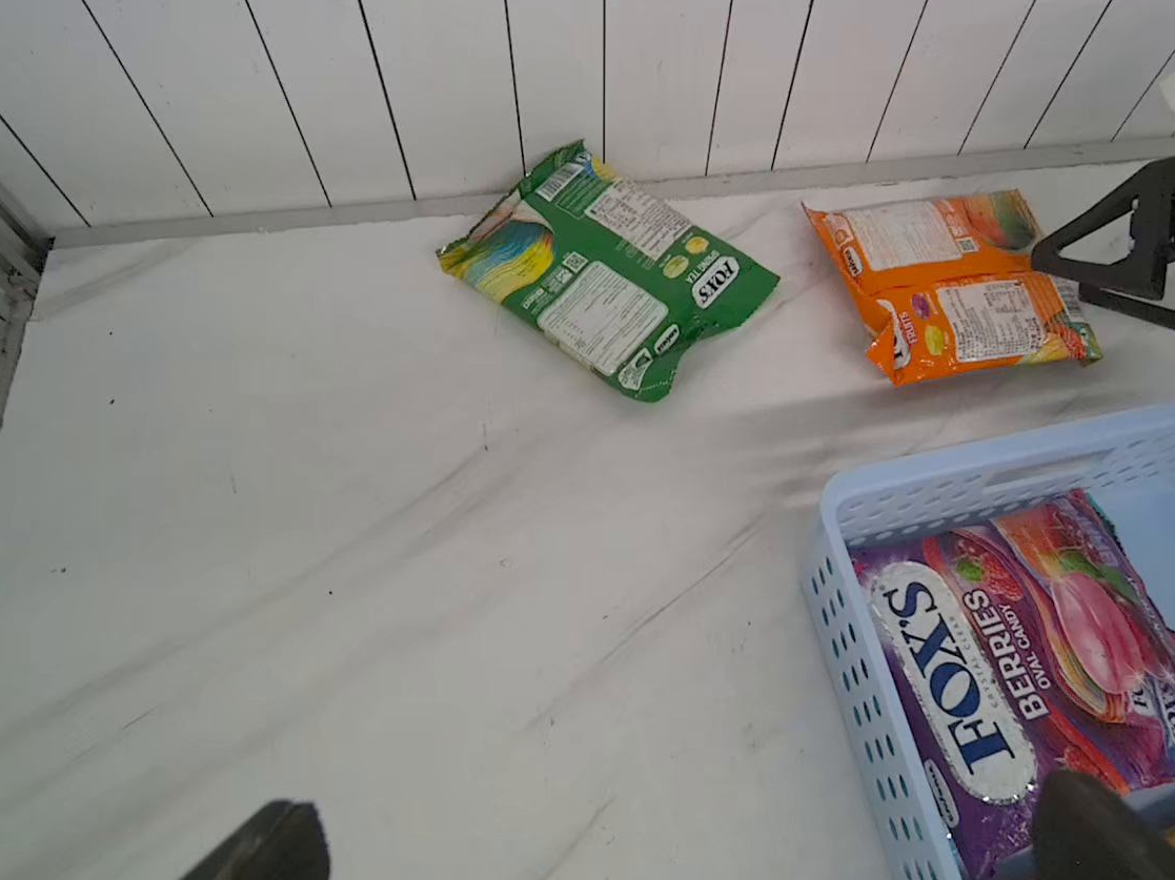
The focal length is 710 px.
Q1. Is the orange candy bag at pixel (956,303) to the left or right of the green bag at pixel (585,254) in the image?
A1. right

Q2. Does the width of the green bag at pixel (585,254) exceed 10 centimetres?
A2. yep

